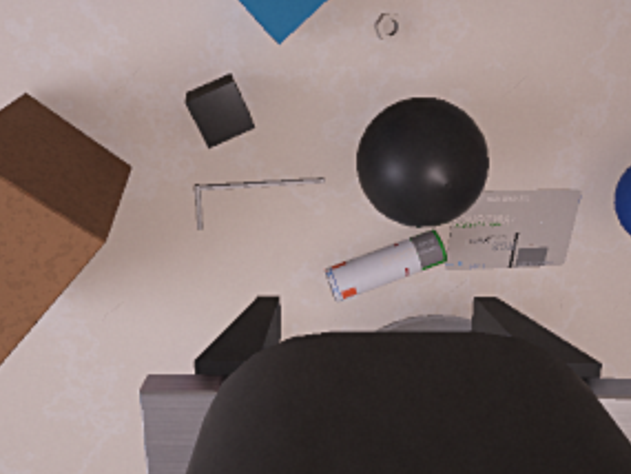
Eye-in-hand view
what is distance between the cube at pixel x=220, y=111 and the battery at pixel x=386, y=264 about 0.130 m
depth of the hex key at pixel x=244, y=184 about 0.299 m
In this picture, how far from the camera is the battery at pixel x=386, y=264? about 0.320 m
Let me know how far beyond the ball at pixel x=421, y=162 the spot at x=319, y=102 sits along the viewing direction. about 0.042 m
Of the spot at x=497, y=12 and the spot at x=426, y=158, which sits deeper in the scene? the spot at x=497, y=12
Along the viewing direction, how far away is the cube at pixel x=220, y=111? about 0.257 m
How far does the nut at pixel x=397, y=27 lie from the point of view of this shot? about 0.273 m
